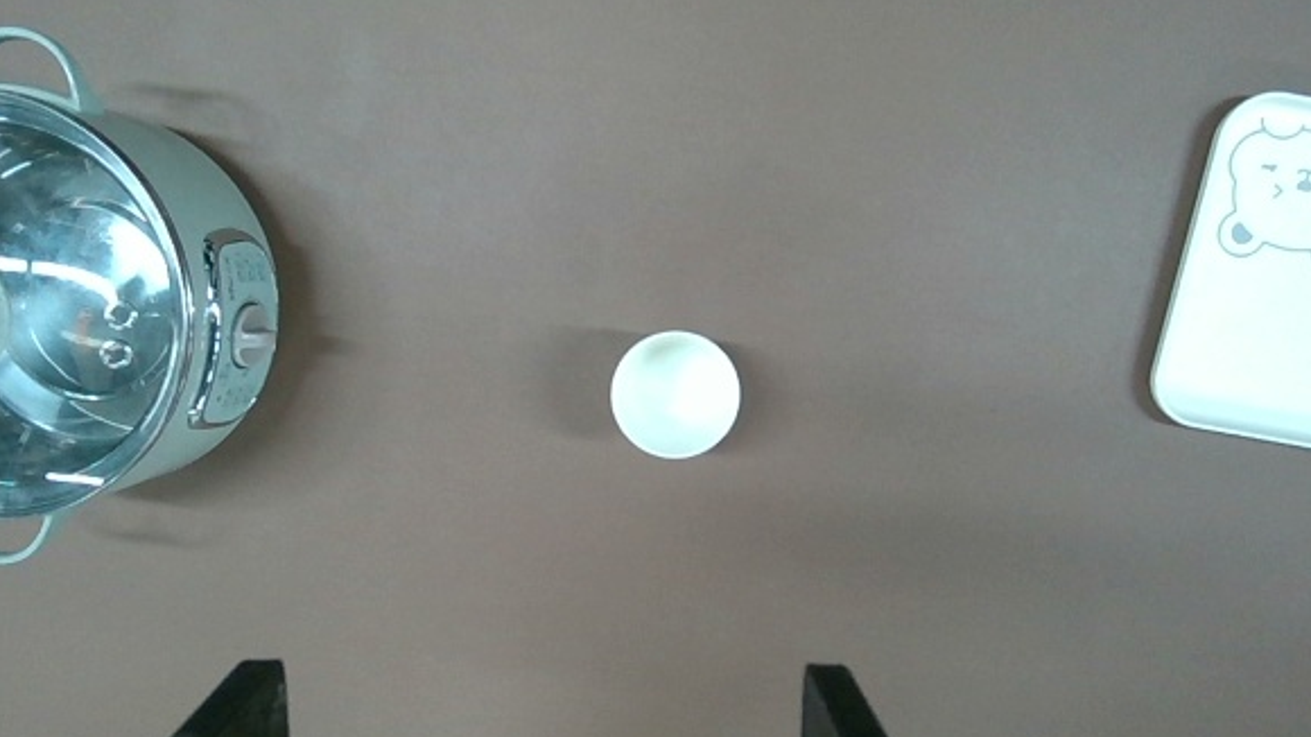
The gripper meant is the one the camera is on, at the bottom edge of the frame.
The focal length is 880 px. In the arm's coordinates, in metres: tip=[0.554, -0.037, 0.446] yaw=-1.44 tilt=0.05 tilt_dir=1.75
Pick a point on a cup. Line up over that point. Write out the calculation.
Cup: at (674, 383)
Where the gripper would land: (615, 410)
Offset right in the picture ~ 0.040 m
Offset up in the picture ~ 0.025 m
Picture right, in the arm's axes = (cos(yaw), sin(yaw)) = (cos(-1.44), sin(-1.44)) = (0.130, -0.991)
Picture up, in the arm's axes = (-sin(yaw), cos(yaw)) = (0.991, 0.130)
Move = offset right * picture right + offset up * picture up = 0.040 * (0.130, -0.991) + 0.025 * (0.991, 0.130) = (0.030, -0.036) m
New position = tip + move = (0.554, -0.037) + (0.030, -0.036) = (0.584, -0.073) m
Distance to move = sqrt(0.030**2 + (-0.036)**2) = 0.047 m
Already lined up (within 0.02 m)? 0.047 >= 0.02, so no
